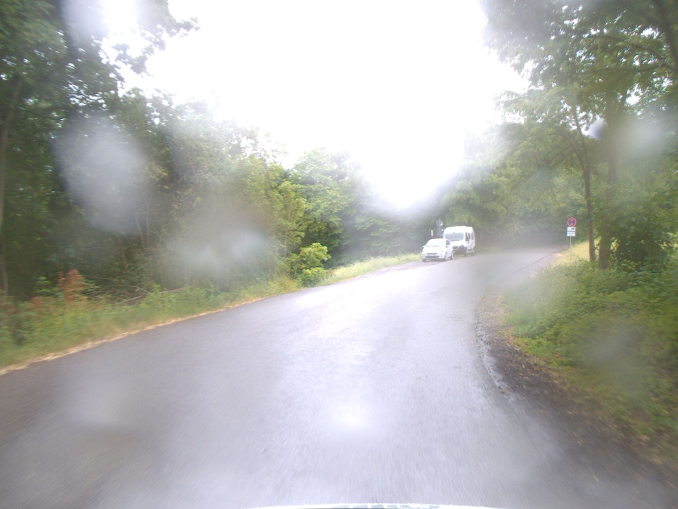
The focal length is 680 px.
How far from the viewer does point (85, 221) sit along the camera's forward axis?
91.8 ft

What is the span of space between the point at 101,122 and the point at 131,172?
600 cm

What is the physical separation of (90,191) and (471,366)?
65.9ft

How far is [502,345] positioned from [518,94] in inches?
403

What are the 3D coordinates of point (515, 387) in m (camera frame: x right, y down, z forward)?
(2.04, 1.48, 7.92)

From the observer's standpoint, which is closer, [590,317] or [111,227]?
[590,317]

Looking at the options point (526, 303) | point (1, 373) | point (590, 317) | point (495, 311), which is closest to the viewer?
point (1, 373)

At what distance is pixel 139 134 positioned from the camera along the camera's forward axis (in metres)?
23.3

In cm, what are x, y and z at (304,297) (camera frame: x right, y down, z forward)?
(-97, 116, 1929)

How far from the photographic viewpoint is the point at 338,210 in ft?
257

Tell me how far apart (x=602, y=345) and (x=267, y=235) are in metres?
22.0

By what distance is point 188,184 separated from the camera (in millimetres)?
27158

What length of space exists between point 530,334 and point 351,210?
2639 inches

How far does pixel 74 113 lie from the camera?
66.9 ft

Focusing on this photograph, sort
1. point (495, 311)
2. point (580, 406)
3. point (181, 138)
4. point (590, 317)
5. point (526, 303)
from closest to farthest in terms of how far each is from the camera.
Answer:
1. point (580, 406)
2. point (590, 317)
3. point (495, 311)
4. point (526, 303)
5. point (181, 138)

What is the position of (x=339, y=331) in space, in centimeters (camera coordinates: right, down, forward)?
(0, 133, 1232)

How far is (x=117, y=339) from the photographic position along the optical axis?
1100cm

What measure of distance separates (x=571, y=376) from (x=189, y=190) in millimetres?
19257

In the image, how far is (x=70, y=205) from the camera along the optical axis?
25231 millimetres

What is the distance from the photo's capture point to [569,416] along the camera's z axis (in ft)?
21.6

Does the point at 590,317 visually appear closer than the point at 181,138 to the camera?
Yes

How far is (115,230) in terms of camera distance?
25.4 metres

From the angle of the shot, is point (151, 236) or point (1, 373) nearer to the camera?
point (1, 373)
